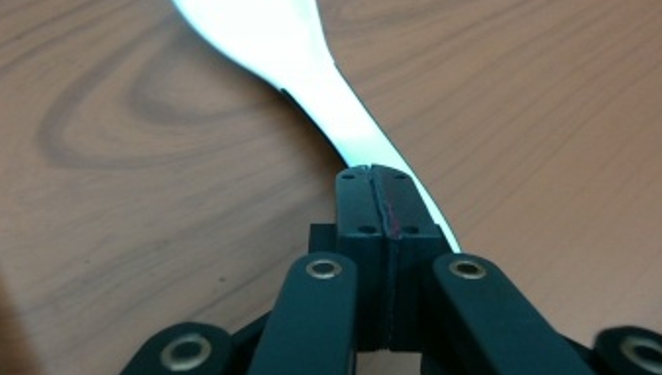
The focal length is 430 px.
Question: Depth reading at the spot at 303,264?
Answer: 7.3 centimetres or so.

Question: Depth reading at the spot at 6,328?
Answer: 10.0 centimetres or so.

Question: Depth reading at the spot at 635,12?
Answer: 17.2 centimetres or so.

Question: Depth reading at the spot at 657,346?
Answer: 5.7 centimetres or so.

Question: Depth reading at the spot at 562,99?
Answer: 14.9 centimetres or so.

